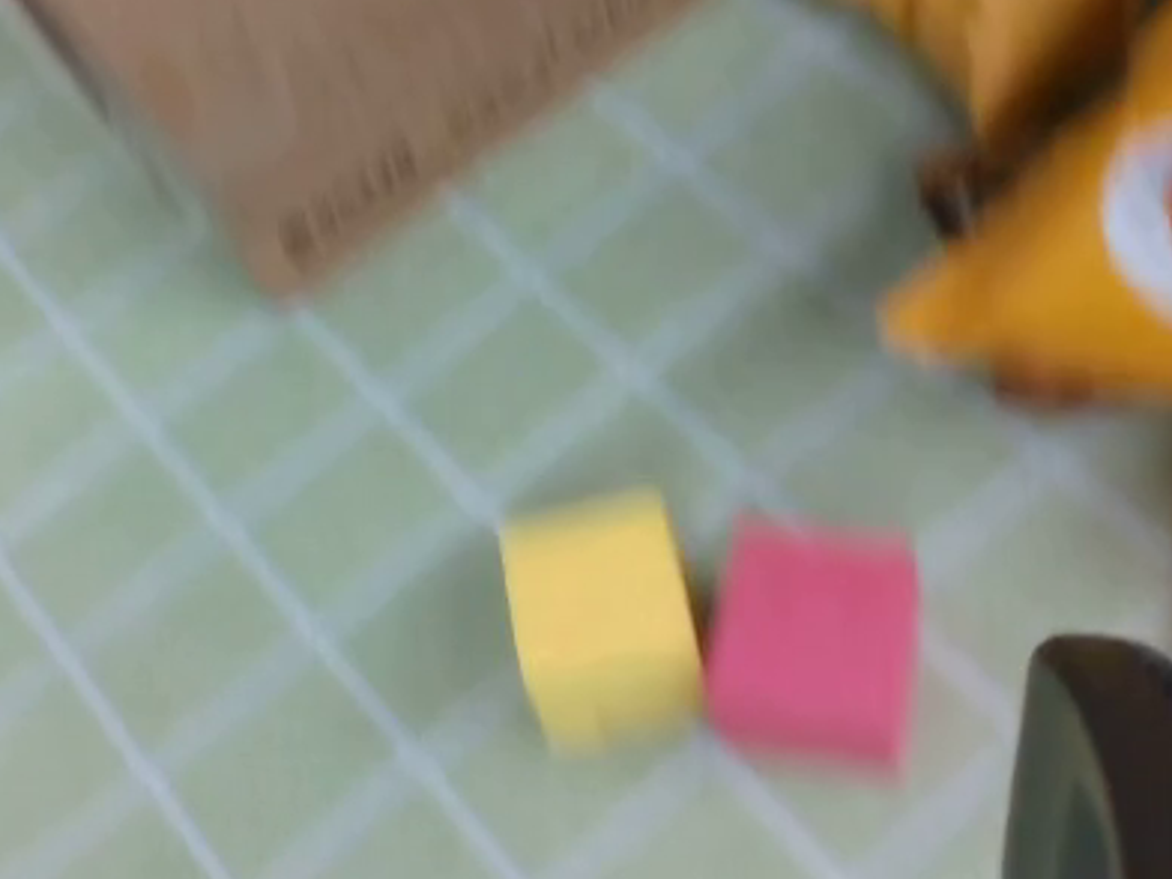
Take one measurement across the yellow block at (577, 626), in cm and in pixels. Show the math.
True size ≈ 3.6 cm
Opposite edges: (512, 641), (687, 602)
Apparent size = √((687 − 512)² + (641 − 602)²) = 179 px
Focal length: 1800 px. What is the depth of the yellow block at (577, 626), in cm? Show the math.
Distance from the camera = focal length × true size ÷ apparent size = 1800 × 3.6 ÷ 179 = 36.2 cm
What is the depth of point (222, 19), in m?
0.367
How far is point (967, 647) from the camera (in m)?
0.373
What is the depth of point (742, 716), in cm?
34.8
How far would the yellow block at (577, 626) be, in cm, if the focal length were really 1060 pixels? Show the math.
Distance from the camera = focal length × true size ÷ apparent size = 1060 × 3.6 ÷ 179 = 21.3 cm
